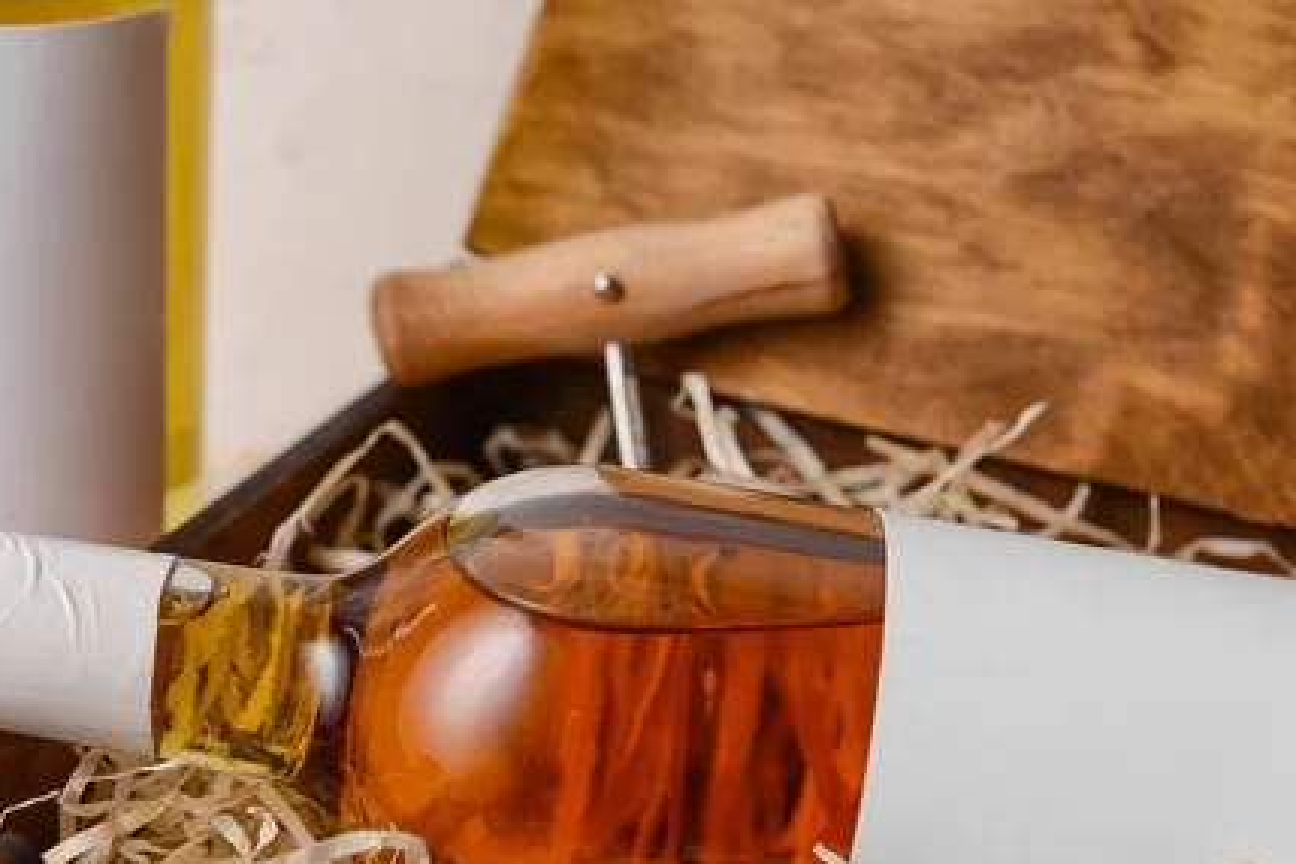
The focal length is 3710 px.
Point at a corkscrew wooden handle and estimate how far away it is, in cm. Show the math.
Location: (614, 291)
Edge pixels: (379, 333), (838, 249)
Apparent span = sqrt((838 - 379)^2 + (333 - 249)^2) = 467 px
Physical span ≈ 9.2 cm
Distance = focal length * physical span / apparent span = 3710 * 9.2 / 467 = 73.1 cm
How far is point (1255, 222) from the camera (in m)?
0.708
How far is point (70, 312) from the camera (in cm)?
68.1
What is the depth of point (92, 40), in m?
0.659
